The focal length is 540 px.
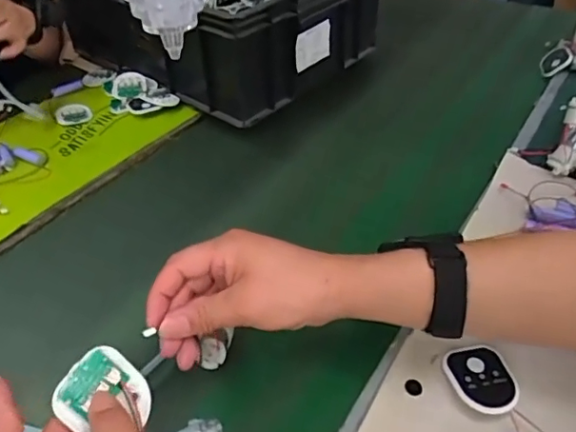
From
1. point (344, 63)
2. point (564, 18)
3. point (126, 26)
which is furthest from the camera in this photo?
point (564, 18)

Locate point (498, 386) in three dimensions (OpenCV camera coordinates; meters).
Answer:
(0.165, 0.131, 0.449)

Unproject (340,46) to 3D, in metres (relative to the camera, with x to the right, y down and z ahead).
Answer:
(0.087, -0.284, 0.861)

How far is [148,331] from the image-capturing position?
0.374 m

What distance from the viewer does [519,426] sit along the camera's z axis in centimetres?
44.5

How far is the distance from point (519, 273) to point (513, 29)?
2.642ft

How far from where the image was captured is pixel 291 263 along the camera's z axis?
1.253 feet

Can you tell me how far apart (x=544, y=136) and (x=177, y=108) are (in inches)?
20.81

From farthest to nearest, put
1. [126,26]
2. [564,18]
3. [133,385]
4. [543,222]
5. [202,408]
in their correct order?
[564,18]
[126,26]
[543,222]
[202,408]
[133,385]

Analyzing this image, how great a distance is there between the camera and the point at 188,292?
0.401 m

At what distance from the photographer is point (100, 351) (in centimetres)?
36.3

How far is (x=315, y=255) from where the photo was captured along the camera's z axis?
39.6 cm

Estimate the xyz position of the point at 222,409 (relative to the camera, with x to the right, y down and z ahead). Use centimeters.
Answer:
(-5.4, 15.5, 46.4)

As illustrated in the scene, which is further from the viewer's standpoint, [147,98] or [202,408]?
[147,98]

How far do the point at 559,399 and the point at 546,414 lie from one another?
2.1 centimetres

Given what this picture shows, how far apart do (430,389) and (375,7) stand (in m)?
0.680

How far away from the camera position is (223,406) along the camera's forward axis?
0.465 meters

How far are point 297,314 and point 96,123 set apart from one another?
563 millimetres

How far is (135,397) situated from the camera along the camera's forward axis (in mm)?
367

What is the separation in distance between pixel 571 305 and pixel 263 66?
49.3cm

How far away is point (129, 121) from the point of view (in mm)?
783

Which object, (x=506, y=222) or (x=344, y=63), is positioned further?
(x=344, y=63)

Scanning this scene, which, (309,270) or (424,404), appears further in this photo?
(424,404)
